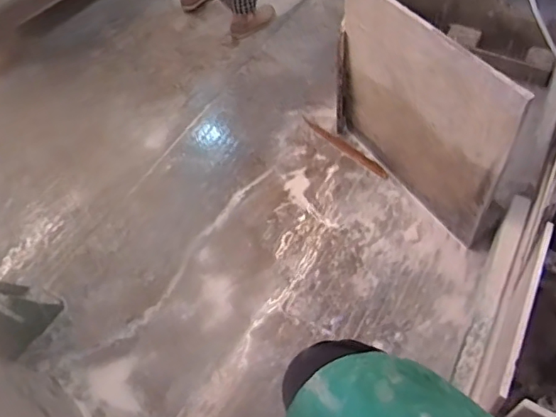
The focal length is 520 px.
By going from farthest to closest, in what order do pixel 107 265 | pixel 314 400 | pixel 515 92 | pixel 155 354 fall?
pixel 107 265 → pixel 155 354 → pixel 515 92 → pixel 314 400

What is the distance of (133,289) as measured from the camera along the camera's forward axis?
4.808 feet

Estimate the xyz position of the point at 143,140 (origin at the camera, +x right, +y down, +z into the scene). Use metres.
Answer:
(-0.436, -0.227, 1.720)

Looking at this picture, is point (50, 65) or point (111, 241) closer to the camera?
point (111, 241)

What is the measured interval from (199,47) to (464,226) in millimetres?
1150

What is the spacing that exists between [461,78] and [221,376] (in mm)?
862

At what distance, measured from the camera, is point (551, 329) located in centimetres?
128.2

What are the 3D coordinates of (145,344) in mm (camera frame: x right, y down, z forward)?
(-332, 339, 1381)

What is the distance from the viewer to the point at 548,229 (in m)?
0.841

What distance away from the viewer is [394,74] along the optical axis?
4.114ft

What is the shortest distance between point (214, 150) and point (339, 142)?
40.2cm

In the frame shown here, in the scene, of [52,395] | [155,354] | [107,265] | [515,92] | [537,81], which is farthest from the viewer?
[537,81]

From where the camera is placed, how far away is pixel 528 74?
1730 mm

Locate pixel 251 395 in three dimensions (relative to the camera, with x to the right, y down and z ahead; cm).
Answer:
(-5.8, 41.7, 122.4)

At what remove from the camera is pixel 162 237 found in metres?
1.546

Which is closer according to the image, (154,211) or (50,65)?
(154,211)

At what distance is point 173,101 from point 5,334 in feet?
3.018

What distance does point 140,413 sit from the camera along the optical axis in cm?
126.8

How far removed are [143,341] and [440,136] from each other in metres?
0.909

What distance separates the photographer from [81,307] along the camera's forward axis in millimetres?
1433

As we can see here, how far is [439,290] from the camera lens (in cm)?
139.2

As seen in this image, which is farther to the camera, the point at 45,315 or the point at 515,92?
the point at 45,315

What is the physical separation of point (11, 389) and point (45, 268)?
1.622 feet
